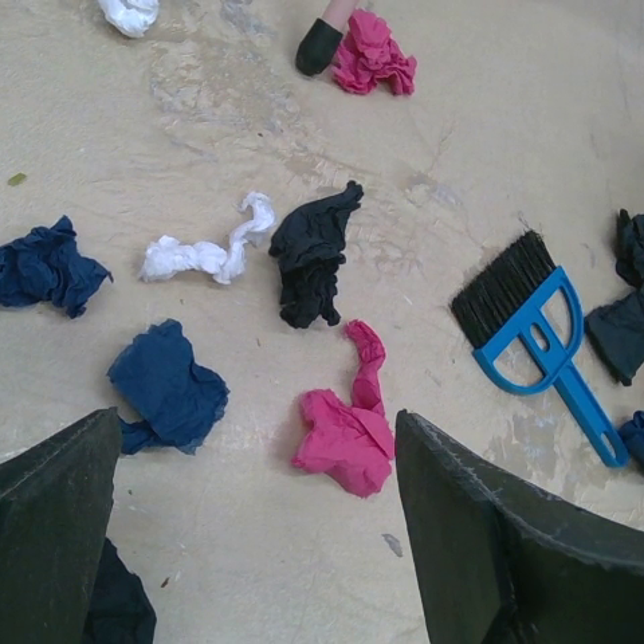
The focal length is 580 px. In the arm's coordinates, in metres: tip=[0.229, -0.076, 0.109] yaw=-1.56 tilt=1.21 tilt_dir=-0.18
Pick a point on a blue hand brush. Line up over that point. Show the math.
Blue hand brush: at (498, 302)
Spot straight below the gripper: (152, 456)
Gap right in the image ≈ 0.203 m
Gap up in the image ≈ 0.102 m
Image right, in the arm's axes = (cos(yaw), sin(yaw)) = (cos(-1.56), sin(-1.56)) = (0.011, -1.000)
Image up, in the arm's axes = (-sin(yaw), cos(yaw)) = (1.000, 0.011)
Move = gap right * image right + gap up * image up = 0.203 * (0.011, -1.000) + 0.102 * (1.000, 0.011) = (0.104, -0.202) m
New position = tip + move = (0.229, -0.076) + (0.104, -0.202) = (0.333, -0.278) m
Distance to move = sqrt(0.104^2 + (-0.202)^2) = 0.227 m
Already lined up (within 0.02 m)? 0.227 >= 0.02, so no
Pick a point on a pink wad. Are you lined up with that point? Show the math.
Pink wad: at (348, 443)
Spot straight below the gripper: (152, 456)
Gap right in the image ≈ 0.084 m
Gap up in the image ≈ 0.008 m
Image right, in the arm's axes = (cos(yaw), sin(yaw)) = (cos(-1.56), sin(-1.56)) = (0.011, -1.000)
Image up, in the arm's axes = (-sin(yaw), cos(yaw)) = (1.000, 0.011)
Move = gap right * image right + gap up * image up = 0.084 * (0.011, -1.000) + 0.008 * (1.000, 0.011) = (0.009, -0.084) m
New position = tip + move = (0.229, -0.076) + (0.009, -0.084) = (0.238, -0.160) m
Distance to move = sqrt(0.009^2 + (-0.084)^2) = 0.084 m
Lined up (within 0.02 m)? 0.084 >= 0.02, so no
